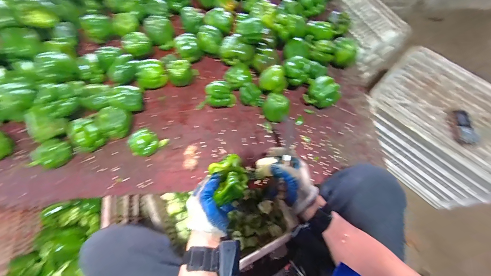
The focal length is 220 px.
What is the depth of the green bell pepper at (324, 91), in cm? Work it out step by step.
Opposite edges: (303, 94), (341, 94)
Actual size ≈ 11.1 cm
Size in pixels = 341 − 303 = 38 px
Distance from the camera = focal length × actual size / size in pixels = 220 × 11.1 / 38 = 64.3 cm
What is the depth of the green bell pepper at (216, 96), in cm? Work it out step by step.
Opposite edges: (199, 104), (236, 104)
Actual size ≈ 10.6 cm
Size in pixels = 236 − 199 = 37 px
Distance from the camera = focal length × actual size / size in pixels = 220 × 10.6 / 37 = 63.0 cm
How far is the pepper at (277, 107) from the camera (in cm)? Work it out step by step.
Opposite edges: (275, 93), (275, 122)
Actual size ≈ 8.3 cm
Size in pixels = 122 − 93 = 29 px
Distance from the camera = focal length × actual size / size in pixels = 220 × 8.3 / 29 = 63.0 cm
